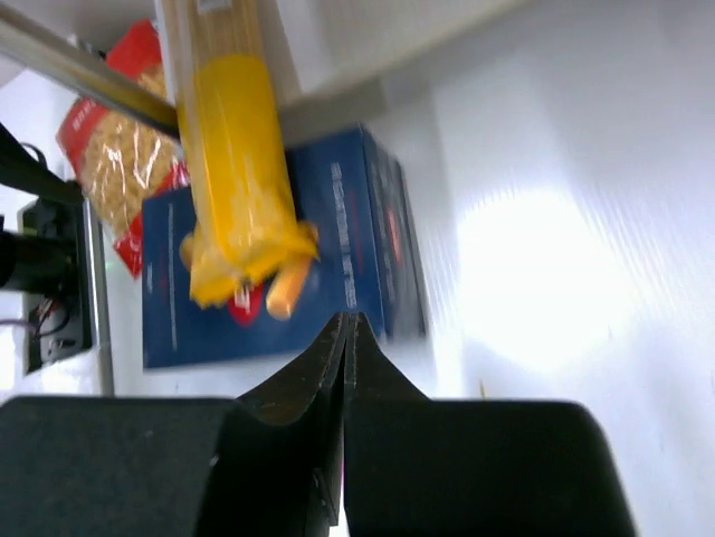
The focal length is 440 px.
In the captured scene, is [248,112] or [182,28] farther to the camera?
[182,28]

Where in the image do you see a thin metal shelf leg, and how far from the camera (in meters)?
[67, 67], 0.251 meters

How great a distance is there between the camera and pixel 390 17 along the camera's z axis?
0.289m

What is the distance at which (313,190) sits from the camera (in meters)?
0.282

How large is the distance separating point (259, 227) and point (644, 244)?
23.4 cm

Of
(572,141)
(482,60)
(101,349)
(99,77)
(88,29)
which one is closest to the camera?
(99,77)

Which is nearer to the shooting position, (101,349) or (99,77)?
(99,77)

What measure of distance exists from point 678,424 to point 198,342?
0.995 feet

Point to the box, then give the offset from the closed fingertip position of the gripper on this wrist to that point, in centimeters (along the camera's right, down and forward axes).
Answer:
(335, 269), offset (-1.4, -1.7, 12.0)

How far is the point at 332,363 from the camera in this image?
97 mm

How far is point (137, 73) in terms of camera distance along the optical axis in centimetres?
42.5

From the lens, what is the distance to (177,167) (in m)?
0.399

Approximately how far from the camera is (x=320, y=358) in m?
0.099

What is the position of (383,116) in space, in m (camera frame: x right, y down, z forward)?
(0.013, -0.120, 0.355)

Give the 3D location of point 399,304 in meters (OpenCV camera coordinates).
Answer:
(0.020, 0.025, 0.273)

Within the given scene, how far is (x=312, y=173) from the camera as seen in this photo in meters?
0.284

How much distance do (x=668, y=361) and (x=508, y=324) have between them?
93mm

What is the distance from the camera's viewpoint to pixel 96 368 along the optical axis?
0.443 metres

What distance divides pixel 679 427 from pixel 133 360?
0.448 meters
